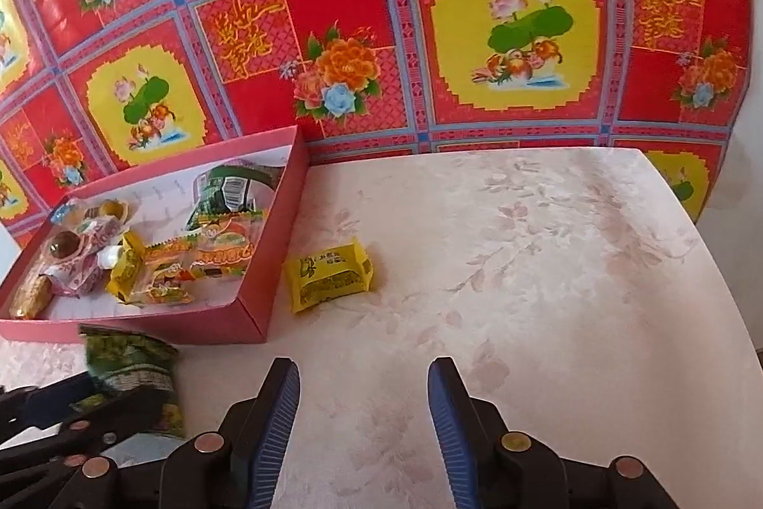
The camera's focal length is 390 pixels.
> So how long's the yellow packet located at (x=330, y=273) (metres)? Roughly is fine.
about 0.04 m
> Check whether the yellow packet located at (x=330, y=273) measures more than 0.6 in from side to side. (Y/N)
Y
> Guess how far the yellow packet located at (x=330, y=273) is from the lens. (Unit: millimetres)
about 189 mm
